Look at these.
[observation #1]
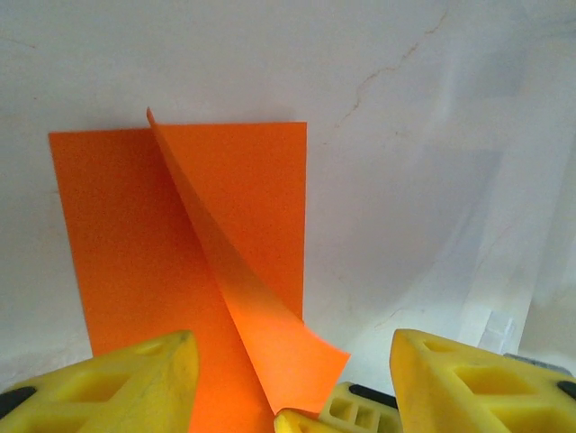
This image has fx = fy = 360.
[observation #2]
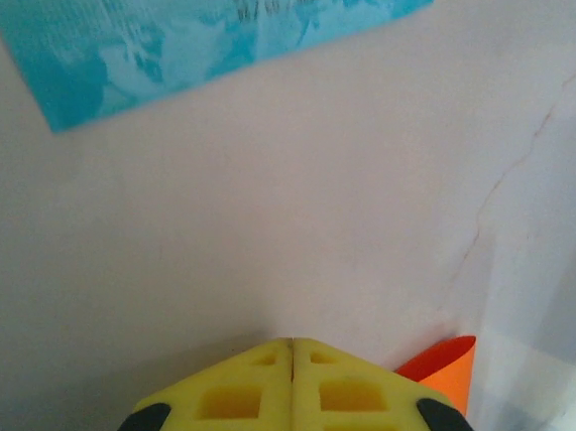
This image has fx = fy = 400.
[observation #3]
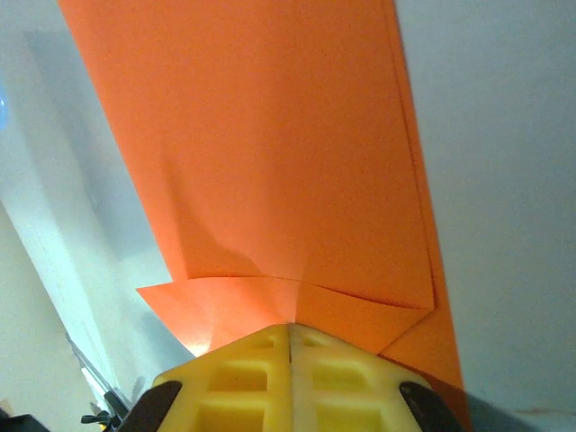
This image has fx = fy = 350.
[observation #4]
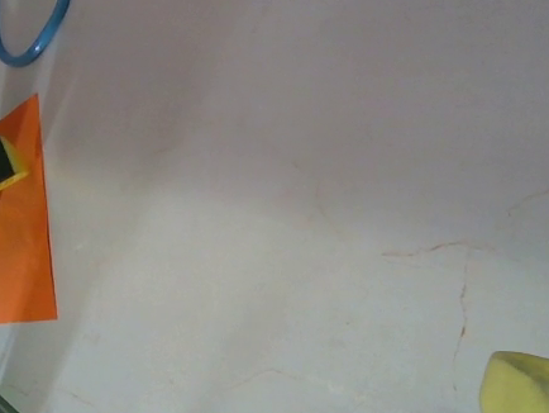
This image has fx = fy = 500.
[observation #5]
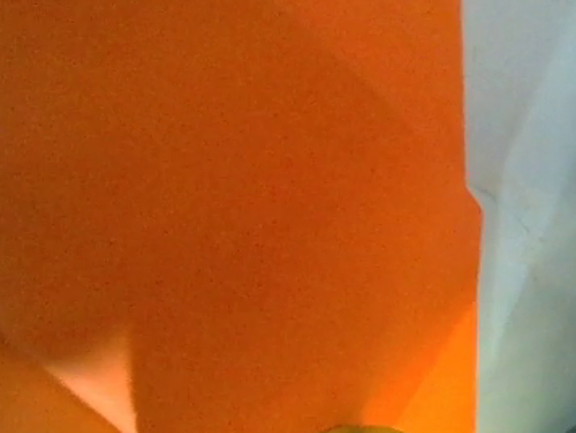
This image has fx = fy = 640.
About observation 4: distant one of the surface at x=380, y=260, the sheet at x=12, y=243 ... sheet at x=12, y=243
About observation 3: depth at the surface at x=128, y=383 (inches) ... 13
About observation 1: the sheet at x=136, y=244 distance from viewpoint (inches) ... 5
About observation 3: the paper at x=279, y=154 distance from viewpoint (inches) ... 3
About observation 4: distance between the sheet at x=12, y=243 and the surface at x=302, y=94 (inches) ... 13
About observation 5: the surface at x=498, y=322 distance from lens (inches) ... 4
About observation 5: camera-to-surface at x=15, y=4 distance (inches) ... 2
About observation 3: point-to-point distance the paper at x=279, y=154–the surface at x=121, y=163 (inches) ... 3
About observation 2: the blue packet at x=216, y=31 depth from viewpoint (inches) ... 3
